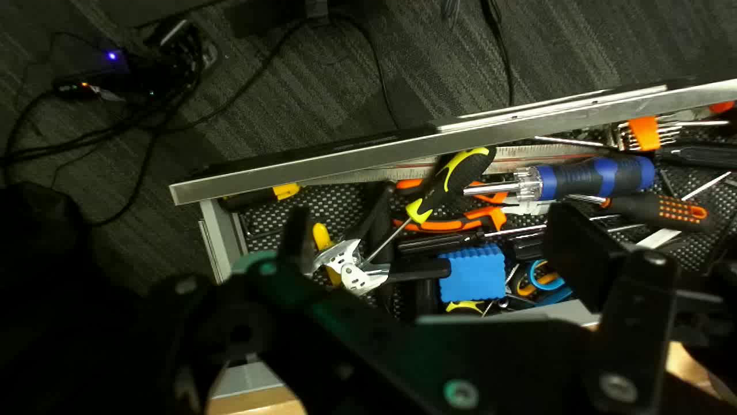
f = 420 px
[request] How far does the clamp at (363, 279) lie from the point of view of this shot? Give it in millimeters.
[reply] 432
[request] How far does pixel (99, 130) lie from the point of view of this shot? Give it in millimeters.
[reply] 1110
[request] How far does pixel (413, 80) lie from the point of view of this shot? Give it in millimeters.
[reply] 1107
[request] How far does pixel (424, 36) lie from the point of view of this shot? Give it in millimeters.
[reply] 1084
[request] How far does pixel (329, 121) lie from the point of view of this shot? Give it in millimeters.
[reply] 1122
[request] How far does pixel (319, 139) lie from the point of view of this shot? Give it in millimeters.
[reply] 1133
